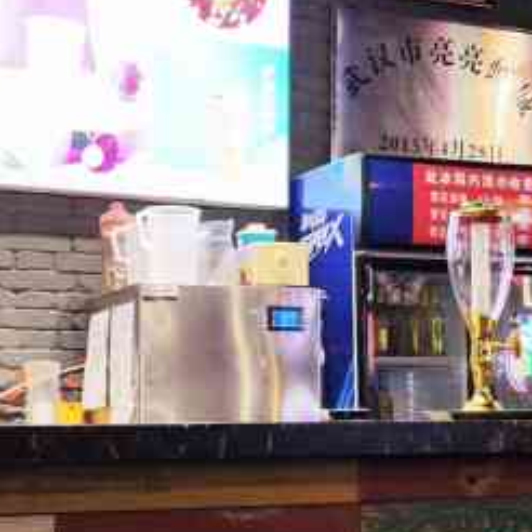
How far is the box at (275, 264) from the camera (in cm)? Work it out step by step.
Edge pixels: (240, 264), (309, 264)
True size ≈ 22.2 cm
Apparent size = 309 - 240 = 69 px
Focal length ≈ 1400 px
Depth = focal length × true size / apparent size = 1400 × 22.2 / 69 = 450.4 cm
